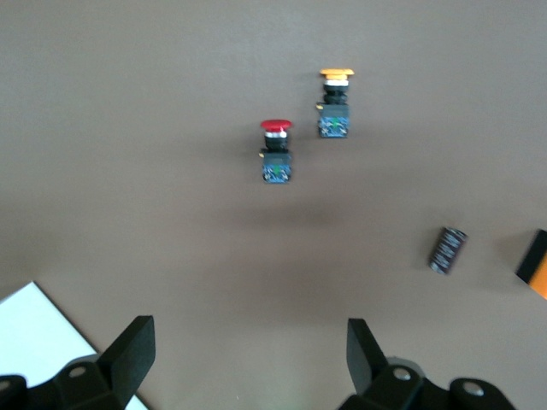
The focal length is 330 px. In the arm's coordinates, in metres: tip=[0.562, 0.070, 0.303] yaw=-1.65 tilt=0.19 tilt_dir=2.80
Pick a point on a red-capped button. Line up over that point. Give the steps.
Red-capped button: at (272, 125)
Where the gripper would land: (276, 183)
Error right in the image ~ -0.004 m
Error up in the image ~ 0.079 m
Image right, in the arm's axes = (cos(yaw), sin(yaw)) = (cos(-1.65), sin(-1.65)) = (-0.079, -0.997)
Image up, in the arm's axes = (-sin(yaw), cos(yaw)) = (0.997, -0.079)
Move = error right * image right + error up * image up = -0.004 * (-0.079, -0.997) + 0.079 * (0.997, -0.079) = (0.079, -0.002) m
Target = tip + move = (0.562, 0.070) + (0.079, -0.002) = (0.641, 0.068) m
Distance to move = sqrt(0.079**2 + (-0.002)**2) = 0.079 m
Lined up before the move (within 0.02 m)? 0.079 >= 0.02, so no
